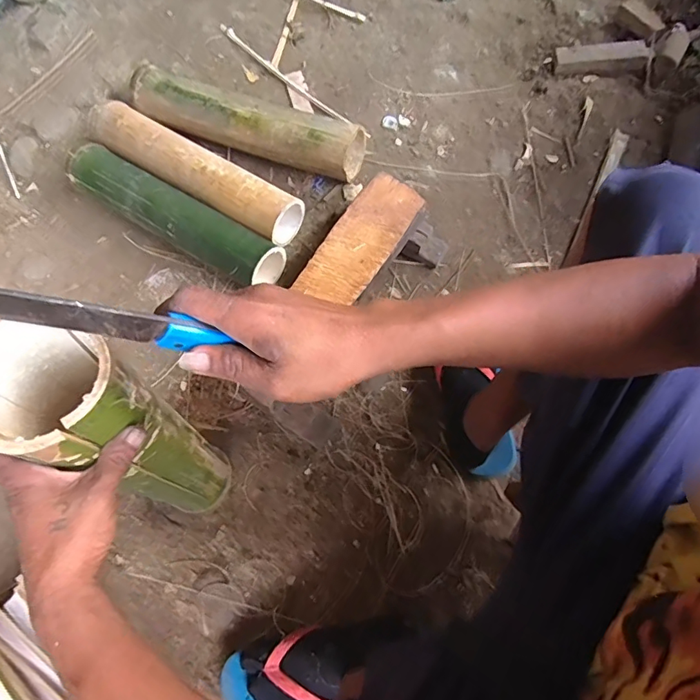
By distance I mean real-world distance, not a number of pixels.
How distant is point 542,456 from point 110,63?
1248 millimetres

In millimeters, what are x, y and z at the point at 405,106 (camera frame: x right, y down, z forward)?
(120, -533, 1051)

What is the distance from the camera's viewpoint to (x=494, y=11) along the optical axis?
1.24 metres

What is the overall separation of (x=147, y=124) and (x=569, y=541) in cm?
98.7

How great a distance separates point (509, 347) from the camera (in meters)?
0.32

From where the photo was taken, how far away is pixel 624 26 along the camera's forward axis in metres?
1.17

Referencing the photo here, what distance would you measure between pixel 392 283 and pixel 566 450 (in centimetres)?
53.5

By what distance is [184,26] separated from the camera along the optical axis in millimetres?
1153

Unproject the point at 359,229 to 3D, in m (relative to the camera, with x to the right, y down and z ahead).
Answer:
(0.016, -0.201, 0.805)

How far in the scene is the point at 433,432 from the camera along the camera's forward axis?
78.6cm

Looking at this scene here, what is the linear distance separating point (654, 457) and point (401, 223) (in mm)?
545

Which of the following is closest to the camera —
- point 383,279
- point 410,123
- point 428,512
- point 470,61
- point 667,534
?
point 667,534

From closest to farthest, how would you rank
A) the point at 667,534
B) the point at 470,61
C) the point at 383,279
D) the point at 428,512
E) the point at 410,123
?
the point at 667,534, the point at 428,512, the point at 383,279, the point at 410,123, the point at 470,61

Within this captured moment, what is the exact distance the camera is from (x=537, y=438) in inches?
17.36

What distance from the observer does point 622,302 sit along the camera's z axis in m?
0.31

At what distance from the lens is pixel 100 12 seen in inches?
46.28

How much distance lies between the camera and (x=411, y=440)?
76.7 cm

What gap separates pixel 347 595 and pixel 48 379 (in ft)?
1.66

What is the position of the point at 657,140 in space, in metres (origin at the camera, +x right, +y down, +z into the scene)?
(0.650, -0.443, 1.020)

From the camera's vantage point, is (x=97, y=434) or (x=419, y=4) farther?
(x=419, y=4)

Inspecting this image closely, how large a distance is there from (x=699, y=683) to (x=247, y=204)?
839mm

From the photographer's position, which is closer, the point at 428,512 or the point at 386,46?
the point at 428,512

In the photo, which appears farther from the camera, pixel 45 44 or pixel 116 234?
pixel 45 44
